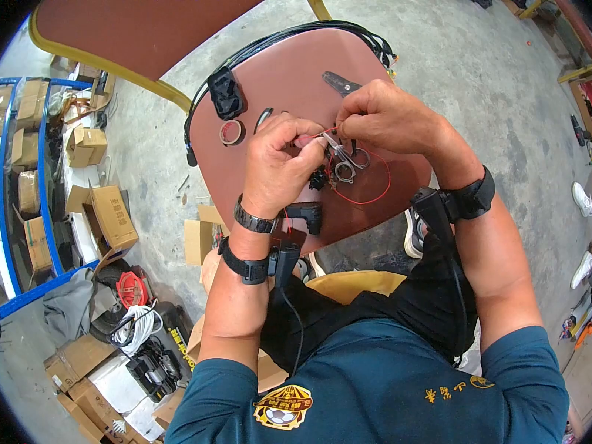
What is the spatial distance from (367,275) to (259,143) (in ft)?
1.52

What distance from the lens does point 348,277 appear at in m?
0.57

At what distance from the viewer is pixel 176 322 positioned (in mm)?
976

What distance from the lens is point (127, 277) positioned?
1.11 metres

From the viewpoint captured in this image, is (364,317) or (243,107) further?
(364,317)

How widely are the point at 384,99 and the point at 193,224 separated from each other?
83.6 centimetres

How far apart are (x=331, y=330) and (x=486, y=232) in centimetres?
33.9

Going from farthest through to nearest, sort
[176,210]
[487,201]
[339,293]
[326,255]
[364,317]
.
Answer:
[176,210] → [326,255] → [339,293] → [364,317] → [487,201]

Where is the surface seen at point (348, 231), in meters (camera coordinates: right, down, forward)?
(0.085, 0.015, 0.360)

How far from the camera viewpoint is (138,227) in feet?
3.69

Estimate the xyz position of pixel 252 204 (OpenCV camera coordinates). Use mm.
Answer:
(-51, -20, 259)

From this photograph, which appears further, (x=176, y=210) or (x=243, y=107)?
(x=176, y=210)

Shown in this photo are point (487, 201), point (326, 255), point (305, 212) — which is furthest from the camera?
point (326, 255)

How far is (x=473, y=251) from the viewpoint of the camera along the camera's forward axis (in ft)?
0.68

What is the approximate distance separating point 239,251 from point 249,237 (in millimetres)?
22

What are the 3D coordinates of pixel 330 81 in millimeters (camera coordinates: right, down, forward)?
(54, -228, 316)

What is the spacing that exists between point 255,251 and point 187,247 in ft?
2.33

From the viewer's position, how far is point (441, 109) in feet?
2.07

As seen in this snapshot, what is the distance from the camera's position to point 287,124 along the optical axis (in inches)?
8.99

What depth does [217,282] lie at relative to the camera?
0.30 metres

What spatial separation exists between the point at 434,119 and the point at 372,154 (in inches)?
5.90

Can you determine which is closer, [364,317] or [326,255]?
[364,317]

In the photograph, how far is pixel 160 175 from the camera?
1.00 m
